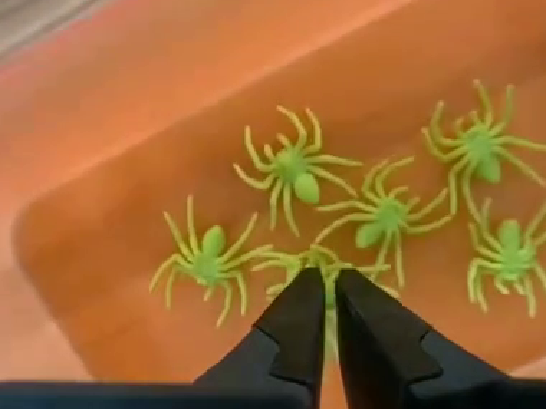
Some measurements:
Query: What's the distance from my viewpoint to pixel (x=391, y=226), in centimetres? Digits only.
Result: 12.0
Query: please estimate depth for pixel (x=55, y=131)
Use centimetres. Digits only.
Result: 12.0
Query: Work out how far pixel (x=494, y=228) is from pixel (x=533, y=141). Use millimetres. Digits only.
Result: 24
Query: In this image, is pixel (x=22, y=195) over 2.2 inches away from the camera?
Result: yep
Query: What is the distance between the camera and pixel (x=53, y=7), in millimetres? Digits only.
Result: 113
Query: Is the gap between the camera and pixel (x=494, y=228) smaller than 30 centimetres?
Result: yep
